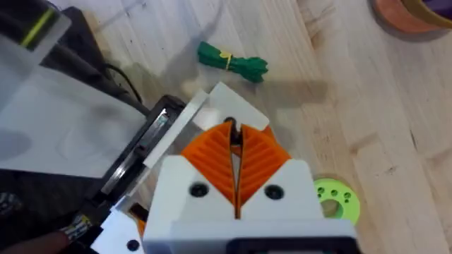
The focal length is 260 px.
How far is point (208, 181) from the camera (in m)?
0.122
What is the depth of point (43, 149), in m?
0.142
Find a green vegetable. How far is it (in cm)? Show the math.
Position in the image: (233, 60)
Edges: (197, 48), (265, 73)
Size in the image = sqrt((265 - 197)**2 + (73 - 48)**2) = 72 px
Actual size ~ 10.1 cm
Distance = focal length * actual size / size in the image = 260 * 10.1 / 72 = 36.5 cm
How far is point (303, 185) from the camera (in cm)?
11.7
